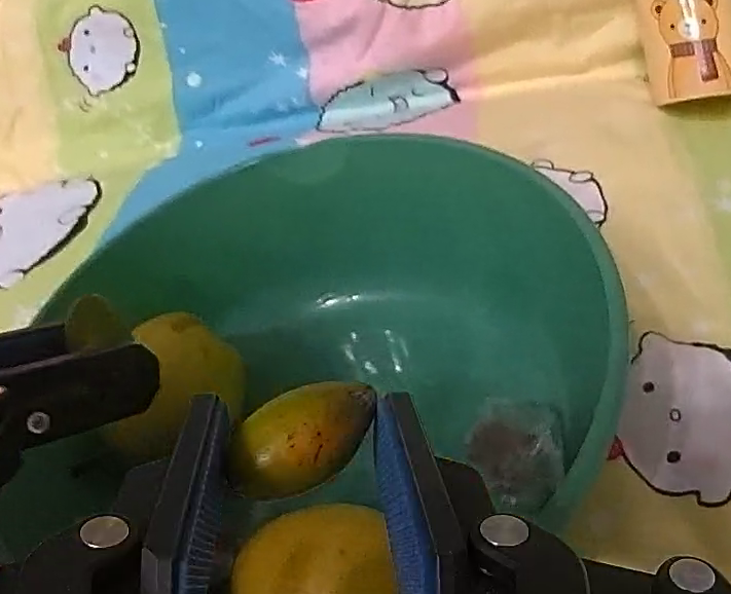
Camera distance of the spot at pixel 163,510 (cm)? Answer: Roughly 8.5 cm from the viewpoint.
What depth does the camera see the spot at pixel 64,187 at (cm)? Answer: Its depth is about 47.4 cm.
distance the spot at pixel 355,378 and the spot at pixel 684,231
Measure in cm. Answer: Somewhere around 16.7 cm.
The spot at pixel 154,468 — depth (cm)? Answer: 9.9 cm.
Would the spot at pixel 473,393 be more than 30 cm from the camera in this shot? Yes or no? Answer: No
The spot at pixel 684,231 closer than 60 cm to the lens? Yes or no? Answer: Yes
